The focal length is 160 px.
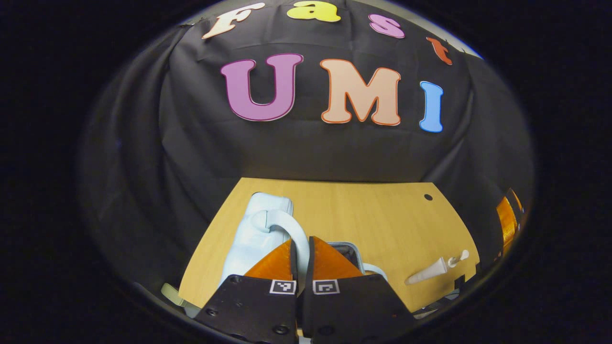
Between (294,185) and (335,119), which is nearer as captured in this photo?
(335,119)

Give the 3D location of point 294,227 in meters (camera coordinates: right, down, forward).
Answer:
(-0.010, 0.055, 0.134)

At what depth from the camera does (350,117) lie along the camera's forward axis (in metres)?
0.522

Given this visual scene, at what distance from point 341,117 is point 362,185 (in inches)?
14.70

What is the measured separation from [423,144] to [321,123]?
1.726 feet

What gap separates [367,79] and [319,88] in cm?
19.5

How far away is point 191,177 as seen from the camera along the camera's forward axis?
677 mm

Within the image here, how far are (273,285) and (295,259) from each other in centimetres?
3.9

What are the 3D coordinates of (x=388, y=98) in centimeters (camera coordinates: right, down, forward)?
(32.4, -34.0, 46.4)

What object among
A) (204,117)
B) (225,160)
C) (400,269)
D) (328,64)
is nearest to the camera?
(400,269)

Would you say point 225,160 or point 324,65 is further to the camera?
point 225,160

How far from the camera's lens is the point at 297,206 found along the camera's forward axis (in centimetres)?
58.3

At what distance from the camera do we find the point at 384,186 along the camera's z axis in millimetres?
691

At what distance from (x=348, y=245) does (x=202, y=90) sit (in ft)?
2.679

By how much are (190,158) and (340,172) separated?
2.501 feet

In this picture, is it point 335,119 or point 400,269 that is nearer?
point 400,269

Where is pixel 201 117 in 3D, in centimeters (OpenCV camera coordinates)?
(-45.3, -28.7, 51.0)

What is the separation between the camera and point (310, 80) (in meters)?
0.437

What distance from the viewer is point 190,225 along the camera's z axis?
27.32 inches

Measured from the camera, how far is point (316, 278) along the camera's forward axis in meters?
0.073

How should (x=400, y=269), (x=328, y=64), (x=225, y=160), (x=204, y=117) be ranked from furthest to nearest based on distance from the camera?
(x=225, y=160), (x=204, y=117), (x=328, y=64), (x=400, y=269)

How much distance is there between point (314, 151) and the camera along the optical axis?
62.2 cm

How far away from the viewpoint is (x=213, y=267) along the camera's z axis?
31.4cm
